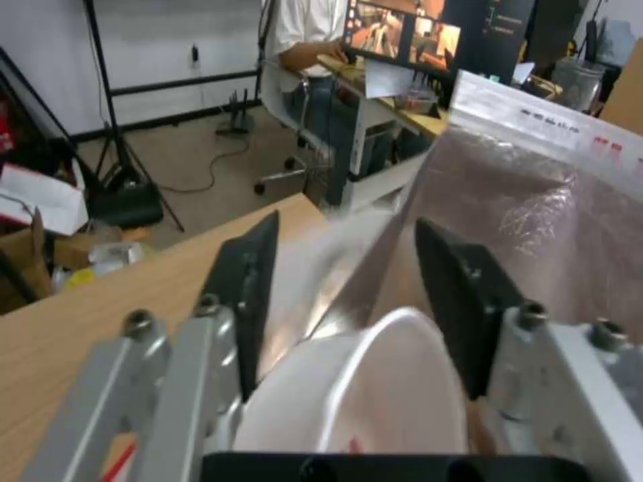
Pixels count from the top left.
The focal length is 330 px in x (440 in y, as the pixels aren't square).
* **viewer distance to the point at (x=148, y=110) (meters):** 2.531
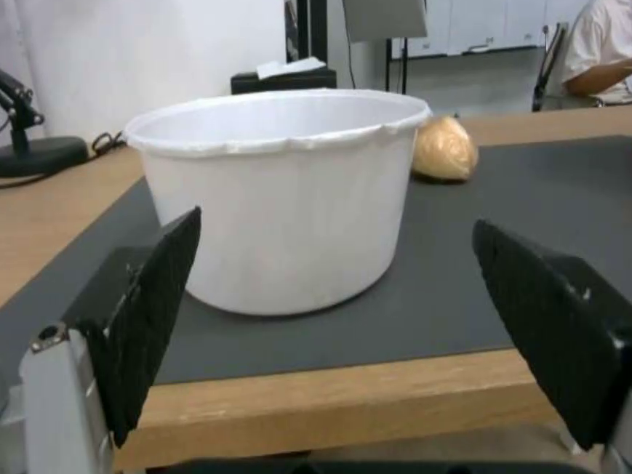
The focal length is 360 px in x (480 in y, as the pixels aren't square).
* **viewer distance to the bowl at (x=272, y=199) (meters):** 0.198
